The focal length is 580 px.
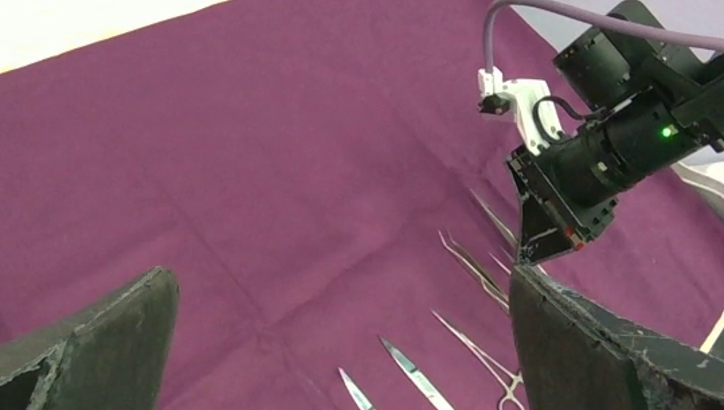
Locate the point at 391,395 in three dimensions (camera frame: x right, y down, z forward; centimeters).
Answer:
(2.3, 15.4, 47.0)

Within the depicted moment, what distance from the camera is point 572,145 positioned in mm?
480

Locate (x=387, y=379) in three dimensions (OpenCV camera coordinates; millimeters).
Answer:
(20, 143, 476)

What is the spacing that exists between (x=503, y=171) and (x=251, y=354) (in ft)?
1.16

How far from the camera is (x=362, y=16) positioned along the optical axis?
69.7 centimetres

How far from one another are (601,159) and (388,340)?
8.87 inches

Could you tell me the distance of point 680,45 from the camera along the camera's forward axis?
1.283 ft

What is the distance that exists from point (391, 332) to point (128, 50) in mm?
361

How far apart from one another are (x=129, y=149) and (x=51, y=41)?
0.14 m

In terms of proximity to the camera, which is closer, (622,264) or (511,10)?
(622,264)

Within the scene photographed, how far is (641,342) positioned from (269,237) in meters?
0.42

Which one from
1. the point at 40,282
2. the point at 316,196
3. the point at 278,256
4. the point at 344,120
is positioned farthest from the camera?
the point at 344,120

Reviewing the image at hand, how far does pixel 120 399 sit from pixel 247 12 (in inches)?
22.91

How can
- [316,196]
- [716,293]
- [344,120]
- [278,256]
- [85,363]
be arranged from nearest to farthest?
[85,363], [278,256], [316,196], [344,120], [716,293]

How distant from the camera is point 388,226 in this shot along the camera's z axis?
0.55 m

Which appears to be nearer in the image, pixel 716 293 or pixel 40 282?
pixel 40 282

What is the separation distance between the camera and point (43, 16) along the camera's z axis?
532mm

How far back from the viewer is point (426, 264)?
1.798ft

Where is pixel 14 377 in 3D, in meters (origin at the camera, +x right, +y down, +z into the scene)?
(-0.049, 0.024, 0.079)

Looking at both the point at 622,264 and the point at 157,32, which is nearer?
the point at 157,32

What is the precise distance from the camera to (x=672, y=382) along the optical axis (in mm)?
79

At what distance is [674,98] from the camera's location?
410 millimetres

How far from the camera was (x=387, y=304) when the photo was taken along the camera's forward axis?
511 mm
